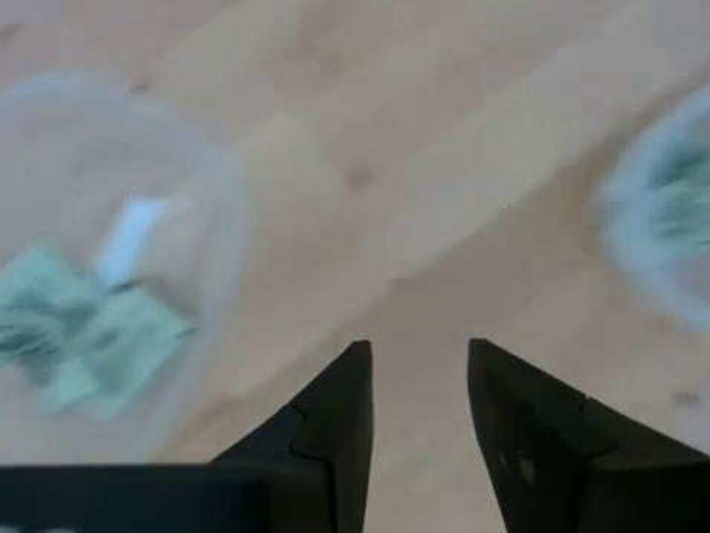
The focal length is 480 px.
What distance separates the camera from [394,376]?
0.724 feet

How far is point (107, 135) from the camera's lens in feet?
0.632

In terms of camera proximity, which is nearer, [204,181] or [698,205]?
[204,181]

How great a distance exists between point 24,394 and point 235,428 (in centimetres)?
8.6

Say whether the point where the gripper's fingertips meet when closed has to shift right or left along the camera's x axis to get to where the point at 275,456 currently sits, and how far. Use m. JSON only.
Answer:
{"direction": "left", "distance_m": 0.024}

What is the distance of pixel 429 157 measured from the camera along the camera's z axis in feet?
0.694

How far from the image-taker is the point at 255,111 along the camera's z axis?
199 mm

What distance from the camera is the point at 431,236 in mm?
216

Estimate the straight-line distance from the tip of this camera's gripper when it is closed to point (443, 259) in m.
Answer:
0.114

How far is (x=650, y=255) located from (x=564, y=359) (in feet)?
0.221

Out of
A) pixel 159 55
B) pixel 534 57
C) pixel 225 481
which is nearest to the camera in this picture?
pixel 225 481

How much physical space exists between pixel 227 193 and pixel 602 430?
0.172 m

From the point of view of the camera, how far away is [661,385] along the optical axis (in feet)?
0.792

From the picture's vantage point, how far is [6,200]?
0.625 feet

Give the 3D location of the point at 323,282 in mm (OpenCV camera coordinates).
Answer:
(-14, 7, 211)

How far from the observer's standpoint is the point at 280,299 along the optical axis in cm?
21.0

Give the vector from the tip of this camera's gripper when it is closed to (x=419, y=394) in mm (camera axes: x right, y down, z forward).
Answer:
(16, 40, 115)

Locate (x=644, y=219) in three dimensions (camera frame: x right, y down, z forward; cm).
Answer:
(14.2, -2.3, 22.9)

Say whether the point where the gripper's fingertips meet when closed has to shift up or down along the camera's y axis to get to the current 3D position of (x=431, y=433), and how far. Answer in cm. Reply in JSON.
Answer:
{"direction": "down", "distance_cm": 5.9}

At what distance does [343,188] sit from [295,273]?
0.042 meters

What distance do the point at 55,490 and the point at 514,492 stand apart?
0.068m

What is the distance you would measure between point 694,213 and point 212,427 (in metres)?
0.253

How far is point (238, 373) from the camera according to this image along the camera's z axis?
8.30 inches

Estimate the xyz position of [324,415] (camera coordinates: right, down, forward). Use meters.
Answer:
(-0.004, 0.022, 0.070)

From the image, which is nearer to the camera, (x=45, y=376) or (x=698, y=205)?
(x=45, y=376)

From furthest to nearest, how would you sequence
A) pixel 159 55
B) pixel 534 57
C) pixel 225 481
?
1. pixel 534 57
2. pixel 159 55
3. pixel 225 481

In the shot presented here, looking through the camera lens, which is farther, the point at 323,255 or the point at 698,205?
the point at 698,205
